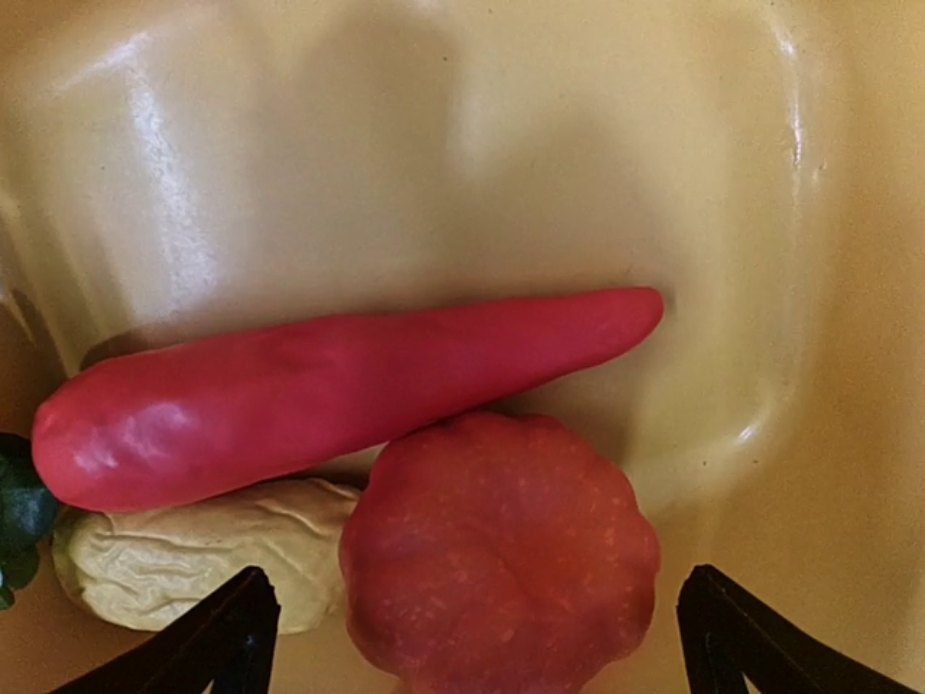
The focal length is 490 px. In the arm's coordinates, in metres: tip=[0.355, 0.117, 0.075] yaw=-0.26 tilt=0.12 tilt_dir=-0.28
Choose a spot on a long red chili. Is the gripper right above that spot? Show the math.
Long red chili: pixel (349, 383)
Spot straight below the gripper: (477, 606)
Offset right in the picture ≈ -0.024 m
Offset up in the picture ≈ 0.038 m
Picture right, in the arm's axes = (cos(yaw), sin(yaw)) = (cos(-0.26), sin(-0.26)) = (0.966, -0.257)
Picture up, in the arm's axes = (-sin(yaw), cos(yaw)) = (0.257, 0.966)
Move = offset right × picture right + offset up × picture up = -0.024 × (0.966, -0.257) + 0.038 × (0.257, 0.966) = (-0.013, 0.043) m
Goal = tip + move = (0.355, 0.117) + (-0.013, 0.043) = (0.342, 0.160) m
Length of the move = √((-0.013)² + 0.043²) = 0.045 m
Lined up (within 0.02 m)? 0.045 ≥ 0.02, so no
